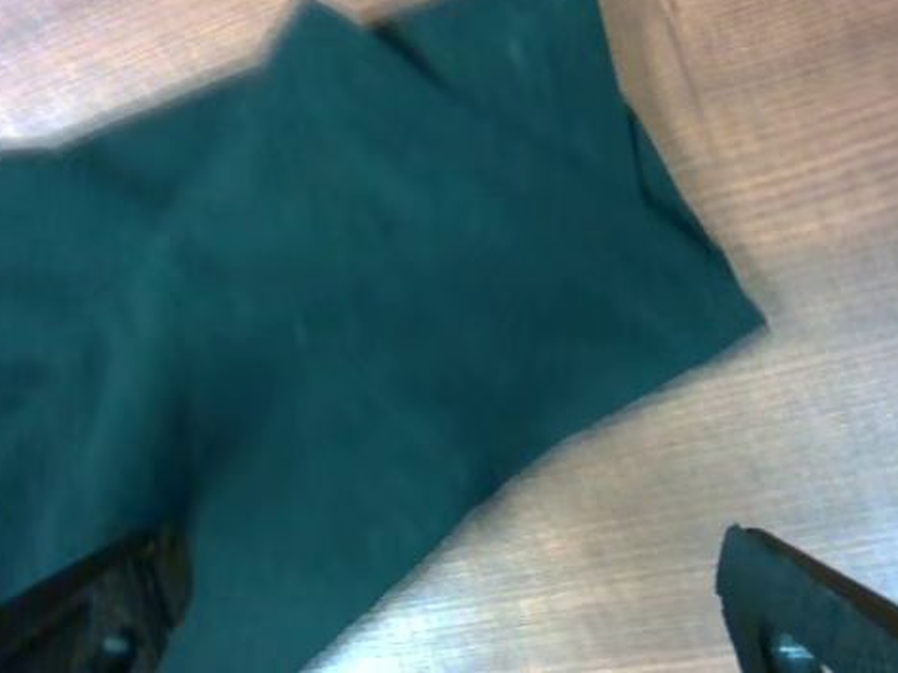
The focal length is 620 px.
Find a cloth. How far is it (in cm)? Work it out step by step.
Position in the image: (250, 321)
Edges: (128, 120), (361, 611)
Size in pixels = sqrt((361 - 128)^2 + (611 - 120)^2) = 543 px
Physical size: about 17.5 cm
Distance = focal length * physical size / size in pixels = 620 * 17.5 / 543 = 20.0 cm
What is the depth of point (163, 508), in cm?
18.9
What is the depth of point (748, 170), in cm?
16.8
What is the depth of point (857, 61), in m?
0.165
